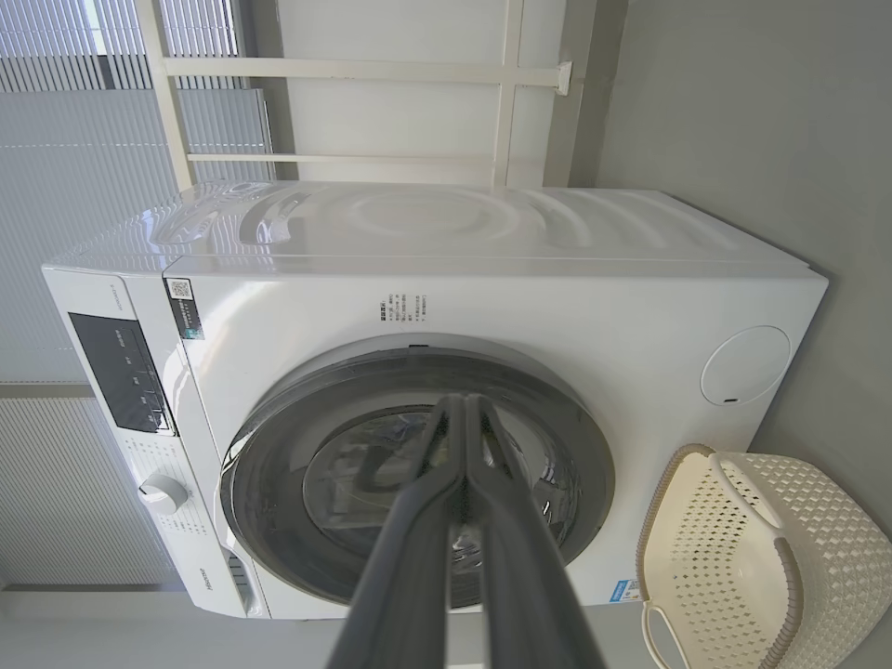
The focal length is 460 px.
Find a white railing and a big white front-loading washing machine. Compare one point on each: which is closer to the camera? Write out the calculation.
White railing: pixel (507, 75), depth ≈ 111.9 cm
Big white front-loading washing machine: pixel (284, 309), depth ≈ 44.2 cm
Comparison: 44.2 < 111.9
Closer to the camera: big white front-loading washing machine
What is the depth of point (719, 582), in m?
0.60
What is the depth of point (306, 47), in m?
1.09
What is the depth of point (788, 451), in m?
0.55
